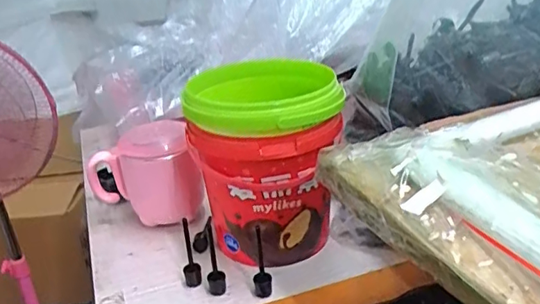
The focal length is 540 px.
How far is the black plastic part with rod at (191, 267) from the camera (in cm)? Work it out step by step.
Opposite edges: (185, 218), (193, 287)
True span: about 5.8 cm
Apparent span = sqrt((193 - 185)^2 + (287 - 218)^2) = 69 px
Depth = focal length * true span / apparent span = 540 * 5.8 / 69 = 45.4 cm
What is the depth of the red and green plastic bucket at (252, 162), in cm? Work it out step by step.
Opposite edges: (265, 59), (265, 267)
True span: about 18.6 cm
Apparent span = 267 - 59 = 208 px
Depth = focal length * true span / apparent span = 540 * 18.6 / 208 = 48.3 cm
